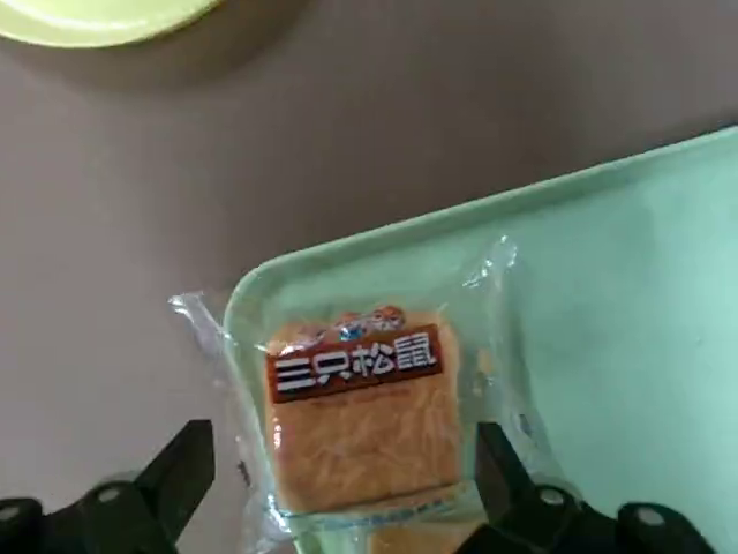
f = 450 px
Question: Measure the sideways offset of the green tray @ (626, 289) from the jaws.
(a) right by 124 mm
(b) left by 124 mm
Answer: a

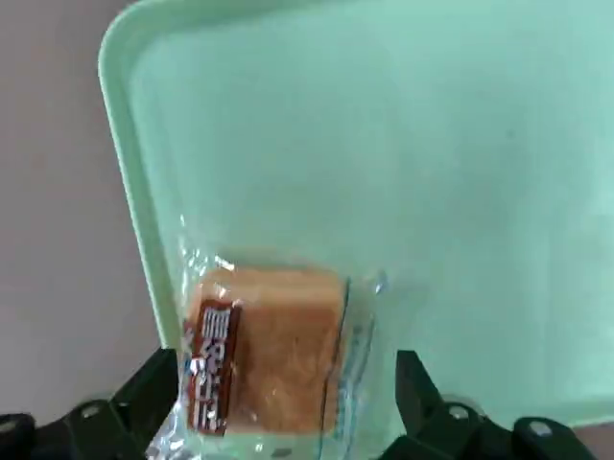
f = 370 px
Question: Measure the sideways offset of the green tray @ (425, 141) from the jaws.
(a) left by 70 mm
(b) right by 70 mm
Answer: b

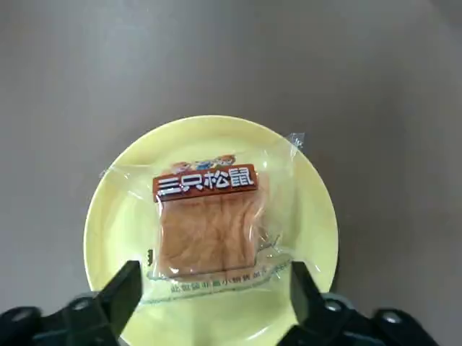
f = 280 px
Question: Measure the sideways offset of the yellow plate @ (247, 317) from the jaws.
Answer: right by 19 mm

